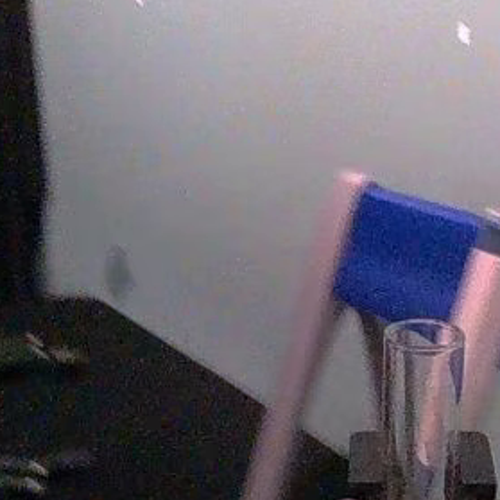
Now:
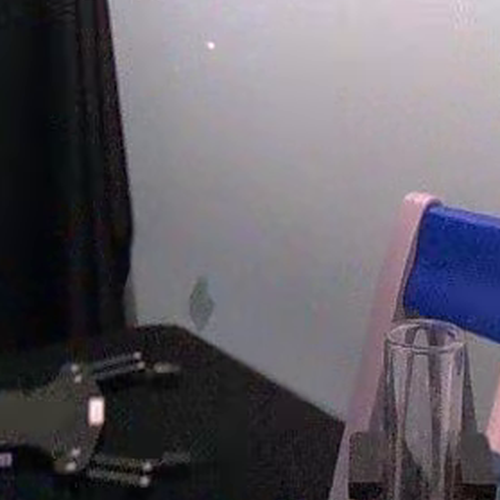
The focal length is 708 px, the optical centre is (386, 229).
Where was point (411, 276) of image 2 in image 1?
[344, 261]
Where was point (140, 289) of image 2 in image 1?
[54, 250]
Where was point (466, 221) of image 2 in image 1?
[405, 206]
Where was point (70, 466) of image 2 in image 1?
out of view
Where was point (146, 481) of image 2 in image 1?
[38, 485]
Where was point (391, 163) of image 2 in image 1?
[326, 137]
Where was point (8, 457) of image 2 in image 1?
out of view
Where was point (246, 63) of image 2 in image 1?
[173, 19]
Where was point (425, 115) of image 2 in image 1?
[365, 87]
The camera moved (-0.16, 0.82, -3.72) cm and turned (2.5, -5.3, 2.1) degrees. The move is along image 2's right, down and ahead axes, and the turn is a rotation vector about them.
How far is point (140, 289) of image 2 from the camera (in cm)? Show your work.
Match in image 1: (54, 250)
Lens distortion: small
Without the rotation = (54, 250) rotated by (-2.5, 5.3, -2.1) degrees = (132, 290)
Shift in x = 132 - 140 = -8 px, too small to triangulate
Depth ≈ 106.5 cm
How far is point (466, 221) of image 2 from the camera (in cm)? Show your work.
Match in image 1: (405, 206)
Lens distortion: small
Without the rotation = (405, 206) rotated by (-2.5, 5.3, -2.1) degrees = (471, 235)
Shift in y = 235 - 221 = 14 px
Pixels from centre = 235 - 229 = 6 px
Depth = (focal length * move down - pixels from centre * move ahead) / shift = (708 * 0.82 - 6 * (-3.72)) / 14 = (580.56 - (-22.32)) / 14 = 602.88 / 14 = 43.1 cm
